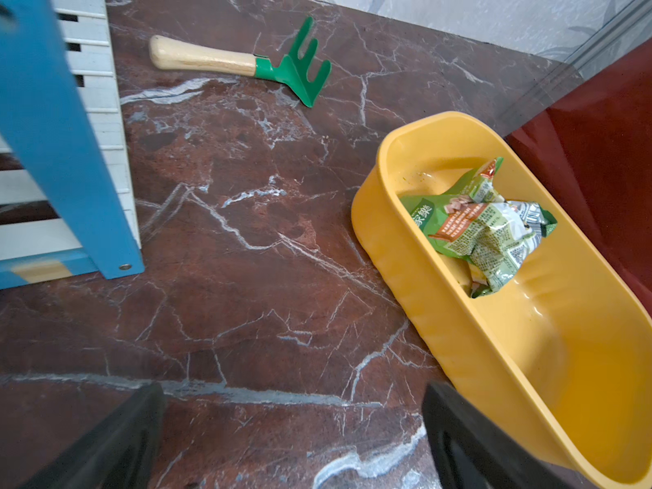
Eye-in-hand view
**Do we move right or left to line up with the yellow tray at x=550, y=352?**
right

**What horizontal-and-vertical displacement aligns the gripper with the green packet?**
right by 14.7 cm, up by 0.1 cm

**End effector frame, image vertical: up or down toward the small green rake?**
up

**Operator check: the small green rake left or right of TCP?**
left

**Along the gripper's forward direction, how far do the fingertips have left to the green packet?**
13.4 cm

